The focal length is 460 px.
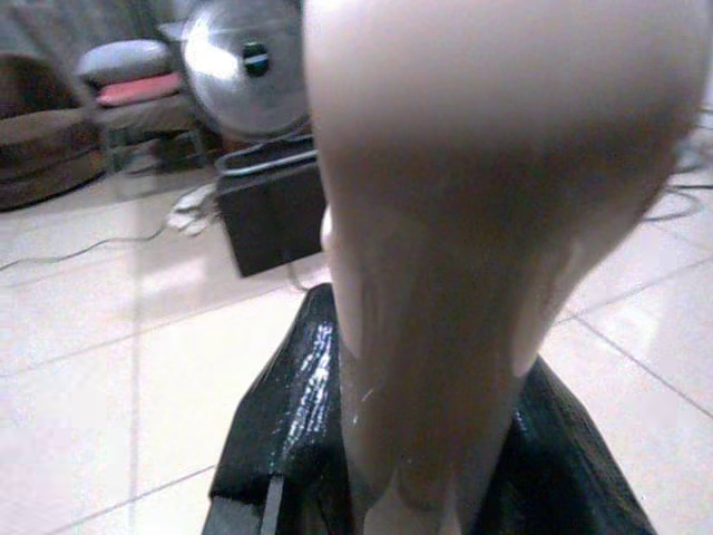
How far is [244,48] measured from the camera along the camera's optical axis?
1.149m

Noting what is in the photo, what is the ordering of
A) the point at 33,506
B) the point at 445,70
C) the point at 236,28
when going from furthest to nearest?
the point at 236,28 > the point at 33,506 > the point at 445,70

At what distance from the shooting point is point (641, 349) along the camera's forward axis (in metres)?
0.946

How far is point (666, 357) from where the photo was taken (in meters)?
0.921

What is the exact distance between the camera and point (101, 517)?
0.791 meters

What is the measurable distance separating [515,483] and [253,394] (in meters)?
0.039

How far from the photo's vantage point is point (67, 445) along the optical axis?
0.908 m

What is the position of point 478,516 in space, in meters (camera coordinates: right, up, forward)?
(0.016, -0.033, 0.060)

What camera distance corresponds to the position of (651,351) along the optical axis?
36.92 inches

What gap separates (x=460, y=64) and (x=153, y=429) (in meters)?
1.033

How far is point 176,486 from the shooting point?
2.690 ft

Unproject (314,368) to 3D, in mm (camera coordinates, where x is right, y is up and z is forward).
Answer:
(-6, -14, 61)

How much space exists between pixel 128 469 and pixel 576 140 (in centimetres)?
101.1

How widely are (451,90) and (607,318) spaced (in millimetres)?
1130

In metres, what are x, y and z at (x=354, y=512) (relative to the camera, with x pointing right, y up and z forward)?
(-0.001, -0.035, 0.064)

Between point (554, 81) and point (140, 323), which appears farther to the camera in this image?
point (140, 323)

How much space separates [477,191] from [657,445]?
37.45 inches

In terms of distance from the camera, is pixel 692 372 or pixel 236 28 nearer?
pixel 692 372

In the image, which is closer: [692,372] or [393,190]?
[393,190]

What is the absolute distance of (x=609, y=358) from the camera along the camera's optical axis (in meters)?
0.937

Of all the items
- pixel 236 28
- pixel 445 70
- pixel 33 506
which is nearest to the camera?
pixel 445 70

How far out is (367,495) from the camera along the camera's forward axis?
6.2 centimetres

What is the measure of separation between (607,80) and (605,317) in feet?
3.688
